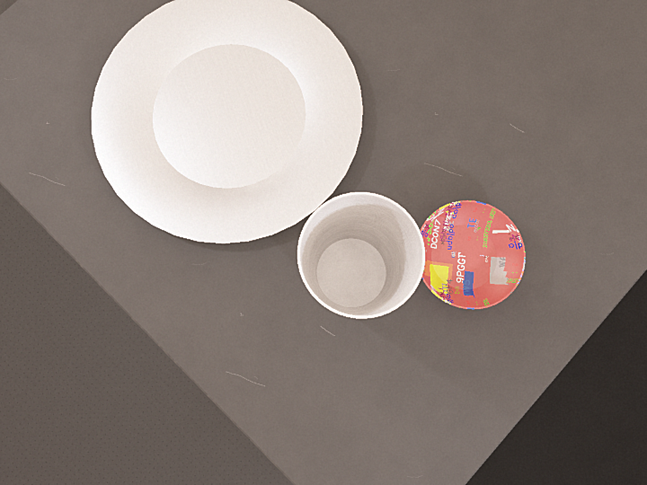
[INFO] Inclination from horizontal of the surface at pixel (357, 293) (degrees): 0
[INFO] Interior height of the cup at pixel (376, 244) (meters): 0.120
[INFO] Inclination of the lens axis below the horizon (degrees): 80
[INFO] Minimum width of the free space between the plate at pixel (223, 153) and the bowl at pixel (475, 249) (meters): 0.088
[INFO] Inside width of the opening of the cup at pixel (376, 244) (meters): 0.085
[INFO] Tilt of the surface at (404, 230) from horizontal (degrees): 86
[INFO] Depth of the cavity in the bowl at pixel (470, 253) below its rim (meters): 0.020
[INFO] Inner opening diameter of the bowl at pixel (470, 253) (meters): 0.097
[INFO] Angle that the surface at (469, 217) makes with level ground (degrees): 45
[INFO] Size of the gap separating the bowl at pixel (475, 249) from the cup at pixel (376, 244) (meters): 0.021
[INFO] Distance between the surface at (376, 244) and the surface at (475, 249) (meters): 0.096
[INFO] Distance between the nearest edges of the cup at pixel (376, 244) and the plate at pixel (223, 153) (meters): 0.032
